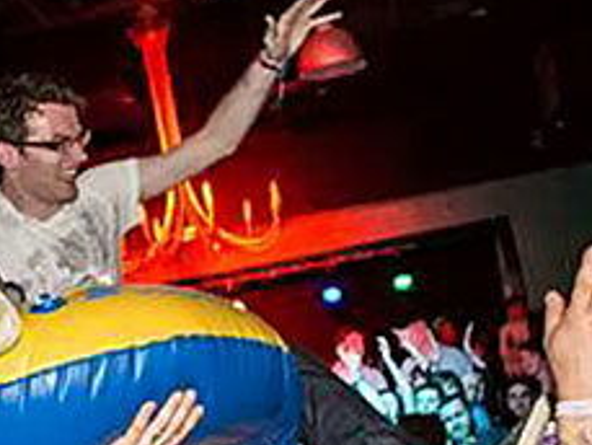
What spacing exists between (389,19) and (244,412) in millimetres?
8173

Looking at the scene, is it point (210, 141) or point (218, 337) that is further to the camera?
point (210, 141)

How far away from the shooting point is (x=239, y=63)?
1021 centimetres

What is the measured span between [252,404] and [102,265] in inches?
35.0

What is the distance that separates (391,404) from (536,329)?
2812 mm

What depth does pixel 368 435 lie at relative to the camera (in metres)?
2.38

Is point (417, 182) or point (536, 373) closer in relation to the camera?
point (536, 373)

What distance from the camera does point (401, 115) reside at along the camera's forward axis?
1242 centimetres

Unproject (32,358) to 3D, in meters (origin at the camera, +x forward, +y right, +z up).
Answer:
(1.65, -0.38, -0.20)

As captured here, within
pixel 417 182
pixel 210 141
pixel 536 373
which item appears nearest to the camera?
pixel 210 141

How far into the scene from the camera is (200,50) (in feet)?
32.6

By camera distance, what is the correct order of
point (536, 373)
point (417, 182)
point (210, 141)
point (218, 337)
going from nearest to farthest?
point (218, 337) < point (210, 141) < point (536, 373) < point (417, 182)

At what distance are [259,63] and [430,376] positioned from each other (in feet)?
12.3

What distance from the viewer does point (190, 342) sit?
1753 millimetres

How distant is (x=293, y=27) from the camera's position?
2.84 m

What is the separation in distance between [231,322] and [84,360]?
302 millimetres

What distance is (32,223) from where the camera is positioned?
8.51 feet

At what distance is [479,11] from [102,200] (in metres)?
7.31

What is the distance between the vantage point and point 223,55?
33.0 ft

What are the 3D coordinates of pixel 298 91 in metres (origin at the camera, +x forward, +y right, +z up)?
(10.52, 0.01, 1.15)

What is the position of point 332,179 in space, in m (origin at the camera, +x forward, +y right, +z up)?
(12.55, 0.37, 0.45)

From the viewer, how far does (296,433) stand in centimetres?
217
